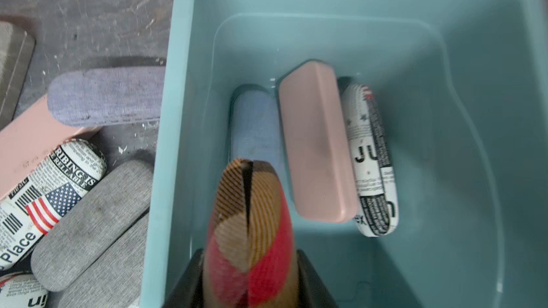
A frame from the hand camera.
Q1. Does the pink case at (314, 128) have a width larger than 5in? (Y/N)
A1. N.

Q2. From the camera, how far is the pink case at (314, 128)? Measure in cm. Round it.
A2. ~23cm.

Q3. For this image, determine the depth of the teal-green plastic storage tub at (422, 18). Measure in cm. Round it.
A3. ~18cm.

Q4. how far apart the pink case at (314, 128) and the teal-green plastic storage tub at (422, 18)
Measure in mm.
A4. ~120mm.

